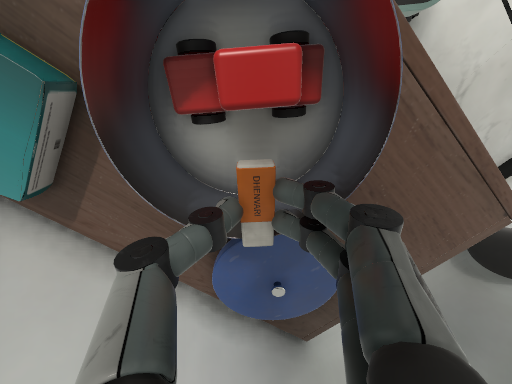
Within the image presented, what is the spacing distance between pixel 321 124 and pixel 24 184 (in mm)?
308

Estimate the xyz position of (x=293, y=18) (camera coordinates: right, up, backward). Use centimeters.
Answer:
(3.2, 14.7, -16.6)

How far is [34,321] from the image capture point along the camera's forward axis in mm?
198

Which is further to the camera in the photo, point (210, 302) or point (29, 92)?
point (210, 302)

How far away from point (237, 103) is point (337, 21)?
103 millimetres

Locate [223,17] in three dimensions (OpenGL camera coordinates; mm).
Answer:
(-27, 147, -165)

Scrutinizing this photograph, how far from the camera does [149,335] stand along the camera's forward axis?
0.166ft

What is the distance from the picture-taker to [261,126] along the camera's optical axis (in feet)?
0.68

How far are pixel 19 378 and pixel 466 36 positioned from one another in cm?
160.2

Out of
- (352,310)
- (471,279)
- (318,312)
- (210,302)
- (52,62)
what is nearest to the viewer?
(352,310)

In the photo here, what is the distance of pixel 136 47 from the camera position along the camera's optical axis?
0.497 feet

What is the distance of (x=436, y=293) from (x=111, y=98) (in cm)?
156.3

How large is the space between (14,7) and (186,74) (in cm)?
15.8

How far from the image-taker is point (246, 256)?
0.27 meters

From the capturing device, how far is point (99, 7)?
0.347ft

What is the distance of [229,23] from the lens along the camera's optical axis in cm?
16.7

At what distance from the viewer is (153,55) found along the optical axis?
17.6cm

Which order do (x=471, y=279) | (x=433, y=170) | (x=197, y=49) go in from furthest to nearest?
(x=471, y=279)
(x=433, y=170)
(x=197, y=49)

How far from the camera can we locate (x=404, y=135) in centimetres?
21.8

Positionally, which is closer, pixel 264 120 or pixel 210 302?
pixel 264 120

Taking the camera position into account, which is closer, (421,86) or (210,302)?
(421,86)

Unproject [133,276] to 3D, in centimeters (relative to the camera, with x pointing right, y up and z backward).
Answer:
(-4.2, -2.9, -6.6)

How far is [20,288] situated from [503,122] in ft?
6.11
